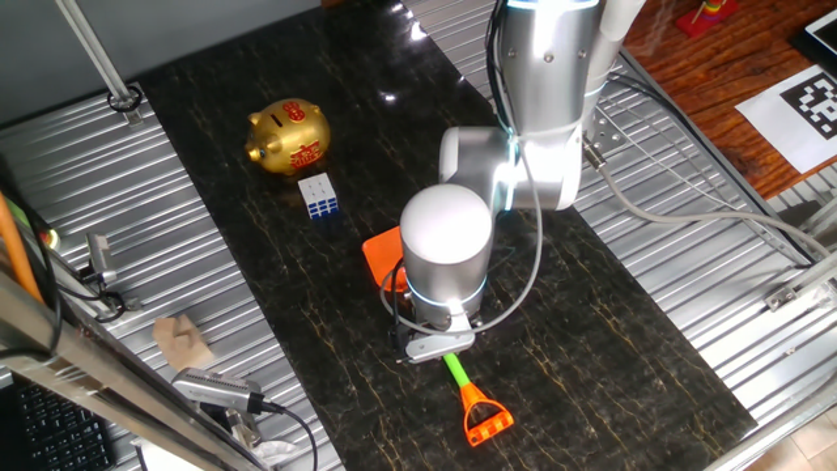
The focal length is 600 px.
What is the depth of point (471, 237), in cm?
58.3
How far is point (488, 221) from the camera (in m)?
0.59
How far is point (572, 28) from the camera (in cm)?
60.5
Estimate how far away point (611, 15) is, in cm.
90.2
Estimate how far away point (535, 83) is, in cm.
63.3
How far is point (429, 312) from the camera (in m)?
0.74
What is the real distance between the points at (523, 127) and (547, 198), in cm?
8.9
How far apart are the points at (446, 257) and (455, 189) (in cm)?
6.8
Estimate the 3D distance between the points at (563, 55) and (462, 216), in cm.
19.9
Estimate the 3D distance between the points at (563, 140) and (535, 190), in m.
0.06
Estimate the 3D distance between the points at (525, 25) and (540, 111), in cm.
9.2
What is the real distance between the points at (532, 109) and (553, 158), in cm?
6.3
